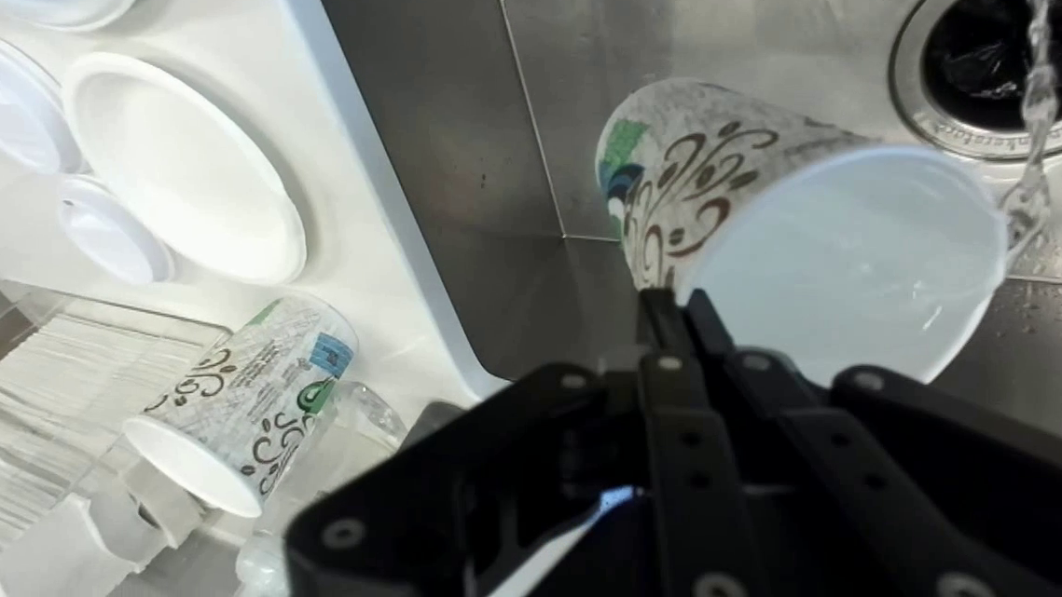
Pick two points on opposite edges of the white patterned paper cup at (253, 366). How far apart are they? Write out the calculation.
Real size ≈ 12.4 cm
Opposite edges: (181, 486), (296, 296)
Size in pixels = √((296 − 181)² + (486 − 296)²) = 222 px
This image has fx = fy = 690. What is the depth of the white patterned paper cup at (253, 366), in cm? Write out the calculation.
Distance = focal length × real size / size in pixels = 690 × 12.4 / 222 = 38.5 cm
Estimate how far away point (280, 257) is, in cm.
38.5
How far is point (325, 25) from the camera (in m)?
0.295
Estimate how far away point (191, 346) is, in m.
0.526
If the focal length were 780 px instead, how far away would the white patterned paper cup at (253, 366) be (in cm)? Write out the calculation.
Distance = focal length × real size / size in pixels = 780 × 12.4 / 222 = 43.6 cm
